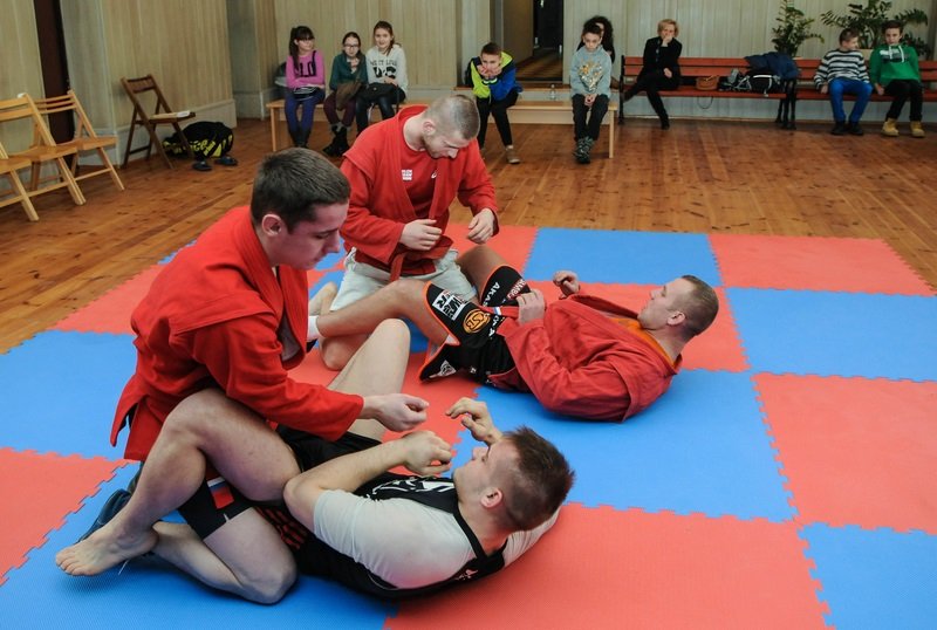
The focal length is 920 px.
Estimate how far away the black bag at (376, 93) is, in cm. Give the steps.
Edges: (360, 91), (398, 94)
Physical size ≈ 37.9 cm
Size in pixels = sqrt((398 - 360)^2 + (94 - 91)^2) = 38 px
Depth = focal length * physical size / size in pixels = 920 * 37.9 / 38 = 917.6 cm
